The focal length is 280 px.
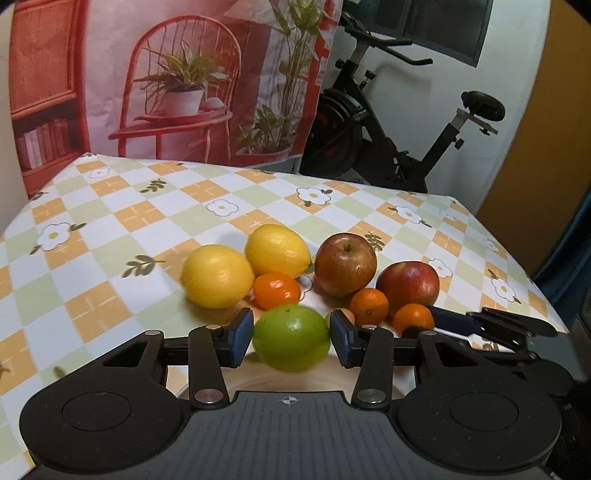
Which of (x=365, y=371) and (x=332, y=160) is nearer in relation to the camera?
(x=365, y=371)

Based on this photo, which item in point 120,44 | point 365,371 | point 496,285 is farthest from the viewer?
point 120,44

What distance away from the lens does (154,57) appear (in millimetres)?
554

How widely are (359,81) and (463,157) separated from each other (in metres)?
0.654

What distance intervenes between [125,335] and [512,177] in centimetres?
100.8

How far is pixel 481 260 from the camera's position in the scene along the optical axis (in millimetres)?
405

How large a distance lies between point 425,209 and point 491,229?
1.581ft

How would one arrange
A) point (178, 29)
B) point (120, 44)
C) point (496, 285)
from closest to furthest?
point (496, 285)
point (120, 44)
point (178, 29)

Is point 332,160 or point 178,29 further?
point 332,160

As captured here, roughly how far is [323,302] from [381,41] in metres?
1.078

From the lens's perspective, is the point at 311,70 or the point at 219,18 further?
the point at 311,70

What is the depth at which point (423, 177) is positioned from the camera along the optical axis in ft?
3.693

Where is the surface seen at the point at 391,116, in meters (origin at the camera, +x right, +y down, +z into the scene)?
(0.561, -0.737, 1.333)

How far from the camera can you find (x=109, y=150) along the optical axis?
2.041 ft

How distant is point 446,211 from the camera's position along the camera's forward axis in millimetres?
531

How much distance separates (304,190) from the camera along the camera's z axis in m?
0.457

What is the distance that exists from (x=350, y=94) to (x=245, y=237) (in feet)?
3.908

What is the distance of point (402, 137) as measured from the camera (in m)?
1.338

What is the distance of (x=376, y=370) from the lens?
2.80 inches

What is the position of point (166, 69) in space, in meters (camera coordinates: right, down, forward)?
(-0.353, -0.513, 0.609)

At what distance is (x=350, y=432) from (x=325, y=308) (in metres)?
0.222

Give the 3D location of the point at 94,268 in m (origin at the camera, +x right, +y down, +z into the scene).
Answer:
(-0.205, 0.020, 0.237)

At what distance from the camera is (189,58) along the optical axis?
637 mm
